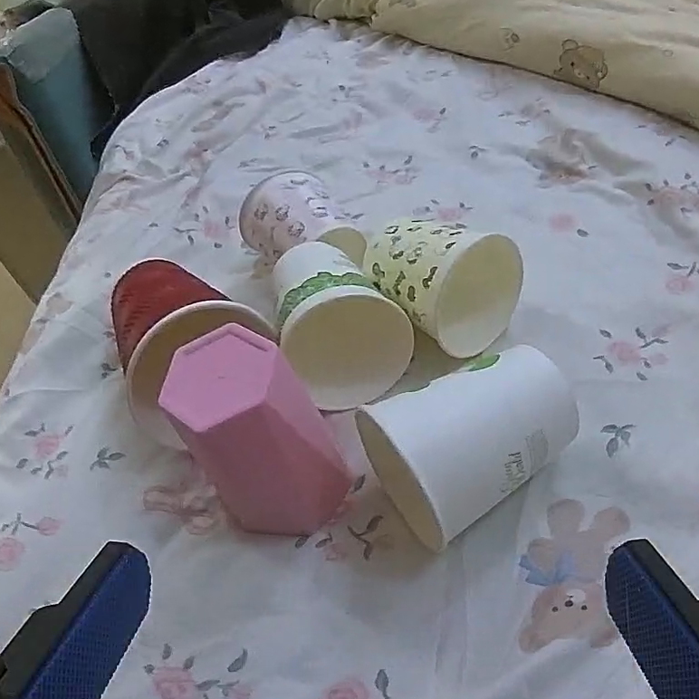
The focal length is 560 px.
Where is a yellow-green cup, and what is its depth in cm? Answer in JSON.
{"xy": [445, 280], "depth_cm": 27.0}
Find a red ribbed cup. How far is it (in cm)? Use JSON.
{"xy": [156, 311], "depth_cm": 26.6}
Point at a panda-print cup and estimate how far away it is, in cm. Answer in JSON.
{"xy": [287, 207], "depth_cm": 34.1}
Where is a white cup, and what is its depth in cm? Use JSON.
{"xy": [473, 438], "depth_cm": 21.4}
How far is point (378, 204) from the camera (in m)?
0.422
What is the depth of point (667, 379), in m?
0.275
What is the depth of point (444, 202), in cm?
40.9
